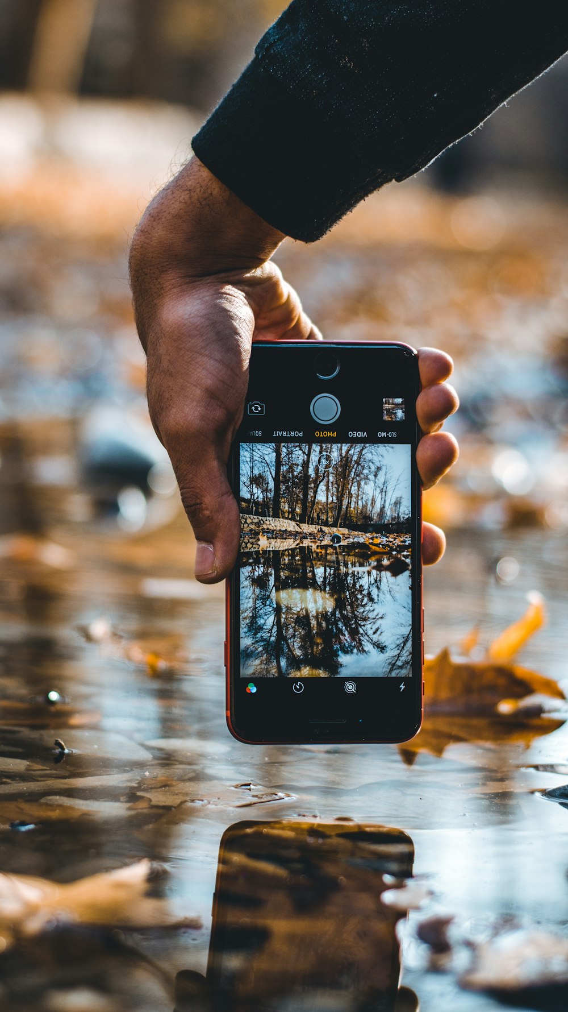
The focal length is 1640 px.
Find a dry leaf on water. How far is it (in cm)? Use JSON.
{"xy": [485, 693], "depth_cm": 72.1}
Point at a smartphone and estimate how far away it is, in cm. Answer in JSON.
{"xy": [325, 547], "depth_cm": 67.0}
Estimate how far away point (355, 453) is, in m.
0.68
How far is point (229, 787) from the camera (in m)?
0.62
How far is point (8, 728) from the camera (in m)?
0.66
